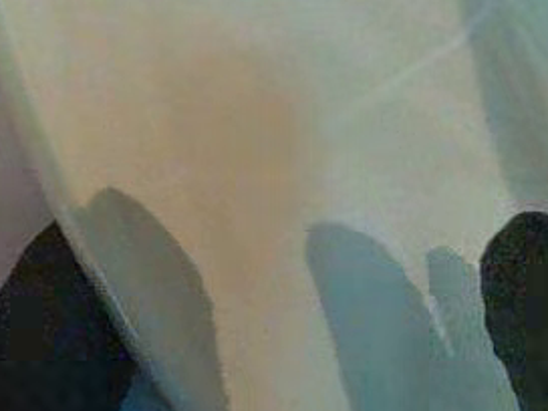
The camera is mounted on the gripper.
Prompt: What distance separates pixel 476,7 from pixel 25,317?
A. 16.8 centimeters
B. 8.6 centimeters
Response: A

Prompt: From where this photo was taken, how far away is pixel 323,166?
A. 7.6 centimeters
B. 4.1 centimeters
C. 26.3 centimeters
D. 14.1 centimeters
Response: D

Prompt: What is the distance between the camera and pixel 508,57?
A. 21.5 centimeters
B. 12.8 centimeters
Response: A

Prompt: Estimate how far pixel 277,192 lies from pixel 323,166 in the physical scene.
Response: 1.7 centimeters

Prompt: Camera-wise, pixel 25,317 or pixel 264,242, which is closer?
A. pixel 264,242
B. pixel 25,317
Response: B

